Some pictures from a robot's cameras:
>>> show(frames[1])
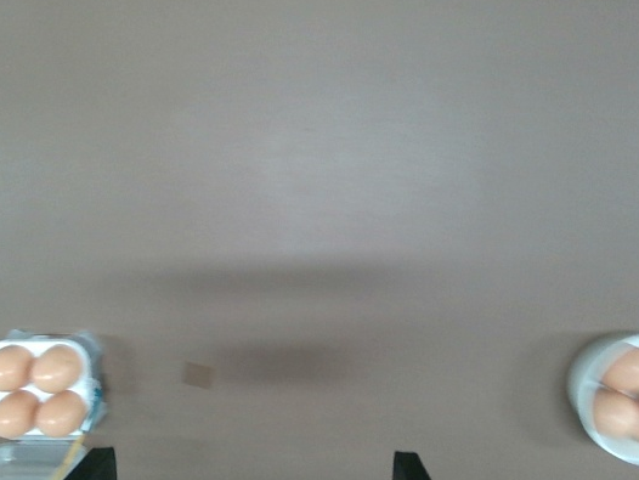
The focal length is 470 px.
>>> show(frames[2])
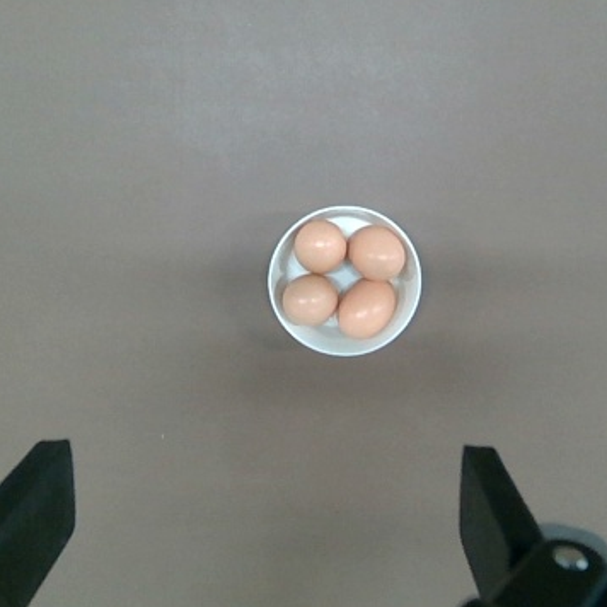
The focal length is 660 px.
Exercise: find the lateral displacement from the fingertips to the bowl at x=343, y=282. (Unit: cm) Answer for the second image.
Estimate: 3.7 cm to the right.
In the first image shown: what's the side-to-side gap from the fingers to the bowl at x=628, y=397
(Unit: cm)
31.6 cm to the right.
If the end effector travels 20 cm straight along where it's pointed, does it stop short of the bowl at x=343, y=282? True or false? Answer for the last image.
true
